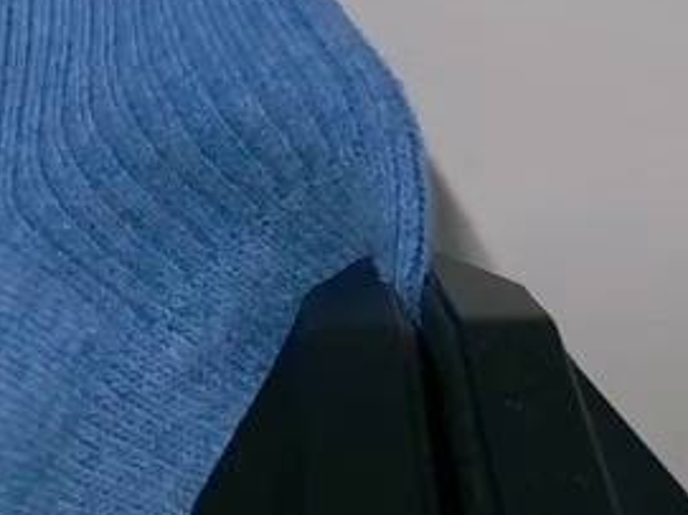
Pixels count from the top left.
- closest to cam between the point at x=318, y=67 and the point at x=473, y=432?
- The point at x=473, y=432.
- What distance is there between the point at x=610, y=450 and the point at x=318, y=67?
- 55 millimeters.
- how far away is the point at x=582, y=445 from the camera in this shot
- 67 millimeters.
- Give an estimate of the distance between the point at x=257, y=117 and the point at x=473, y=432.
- 48 millimeters.
